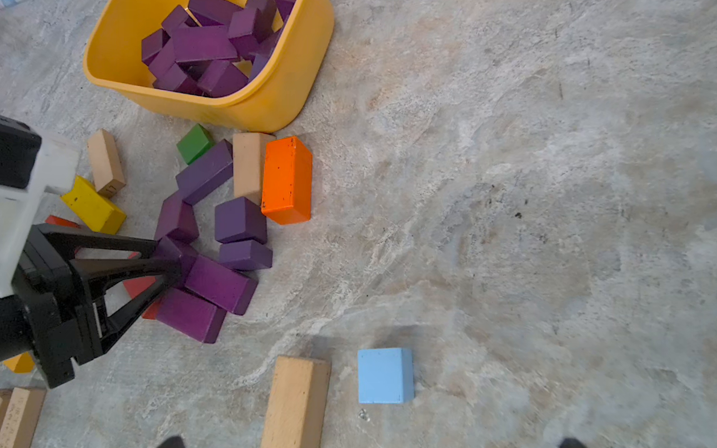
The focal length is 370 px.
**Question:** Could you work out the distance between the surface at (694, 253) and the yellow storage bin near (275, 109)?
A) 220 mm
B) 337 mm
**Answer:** B

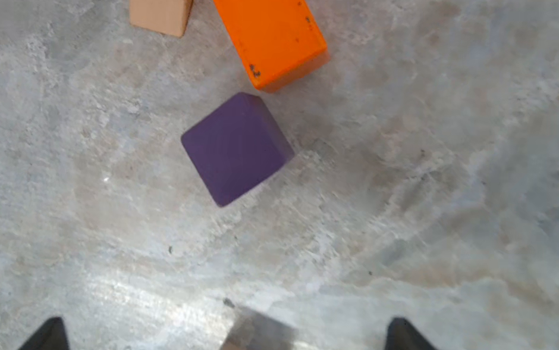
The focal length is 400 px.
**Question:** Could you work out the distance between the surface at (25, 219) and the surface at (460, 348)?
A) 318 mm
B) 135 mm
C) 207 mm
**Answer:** C

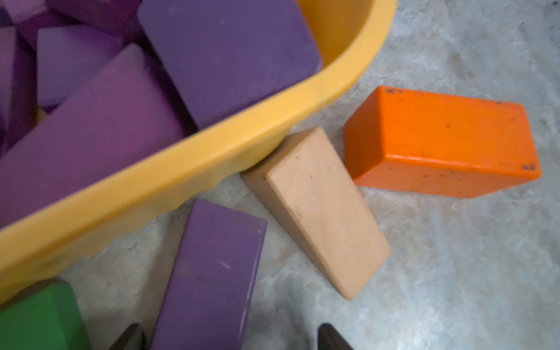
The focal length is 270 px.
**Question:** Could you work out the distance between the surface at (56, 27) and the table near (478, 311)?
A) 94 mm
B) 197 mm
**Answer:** B

